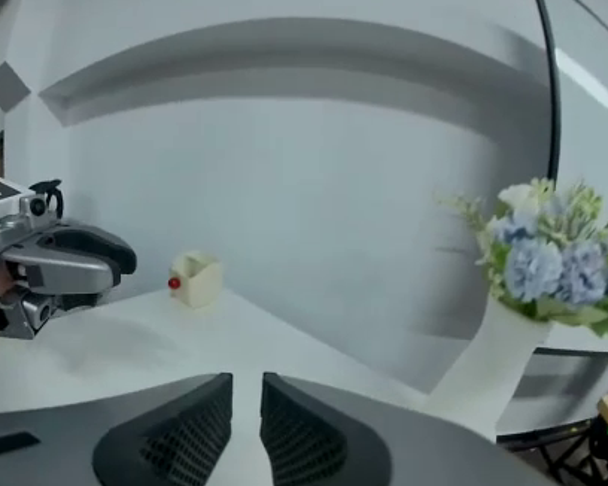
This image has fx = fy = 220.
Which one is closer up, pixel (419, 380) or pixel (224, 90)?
pixel (224, 90)

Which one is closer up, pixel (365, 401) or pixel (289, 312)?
pixel (365, 401)

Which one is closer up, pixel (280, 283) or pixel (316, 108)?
pixel (316, 108)

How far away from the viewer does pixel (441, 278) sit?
~72 centimetres

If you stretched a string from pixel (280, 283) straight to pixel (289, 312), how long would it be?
~11 centimetres

